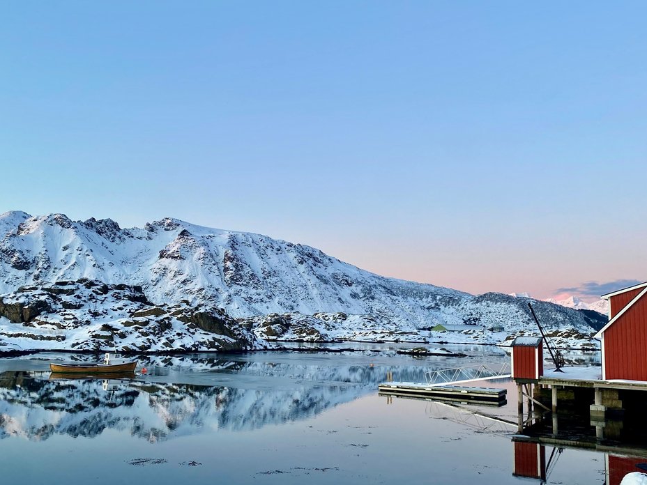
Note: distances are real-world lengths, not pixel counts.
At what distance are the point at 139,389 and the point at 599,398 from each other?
36181 millimetres

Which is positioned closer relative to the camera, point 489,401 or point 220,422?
point 220,422

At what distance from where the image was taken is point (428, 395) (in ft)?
157

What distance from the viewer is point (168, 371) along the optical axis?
68.9 metres

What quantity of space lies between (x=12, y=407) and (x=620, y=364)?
3746 cm

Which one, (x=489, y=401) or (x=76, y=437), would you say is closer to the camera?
(x=76, y=437)

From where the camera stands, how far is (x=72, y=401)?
41.9 metres

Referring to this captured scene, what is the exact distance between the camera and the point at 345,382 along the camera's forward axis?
59405 millimetres

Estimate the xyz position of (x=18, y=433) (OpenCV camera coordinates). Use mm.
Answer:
(-15571, 9764, 29394)

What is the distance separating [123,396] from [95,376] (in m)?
18.8

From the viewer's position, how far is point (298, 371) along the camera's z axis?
71.2m

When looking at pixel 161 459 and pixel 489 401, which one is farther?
pixel 489 401

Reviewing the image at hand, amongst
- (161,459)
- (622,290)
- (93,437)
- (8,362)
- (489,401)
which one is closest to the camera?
(161,459)

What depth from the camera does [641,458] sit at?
24682mm

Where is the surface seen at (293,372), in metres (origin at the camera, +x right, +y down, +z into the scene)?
(-3.64, 15.54, 69.22)

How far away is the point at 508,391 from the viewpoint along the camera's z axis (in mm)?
51403

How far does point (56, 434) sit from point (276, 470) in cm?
1335

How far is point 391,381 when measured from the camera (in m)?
55.1

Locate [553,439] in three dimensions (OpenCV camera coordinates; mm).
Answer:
(11352, 9735, 28768)

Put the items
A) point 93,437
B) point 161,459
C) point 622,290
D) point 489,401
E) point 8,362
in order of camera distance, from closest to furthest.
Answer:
1. point 161,459
2. point 93,437
3. point 622,290
4. point 489,401
5. point 8,362

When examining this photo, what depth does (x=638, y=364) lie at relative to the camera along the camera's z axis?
3218 cm

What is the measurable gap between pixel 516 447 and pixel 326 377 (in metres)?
38.2

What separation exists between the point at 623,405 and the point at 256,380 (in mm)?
34287
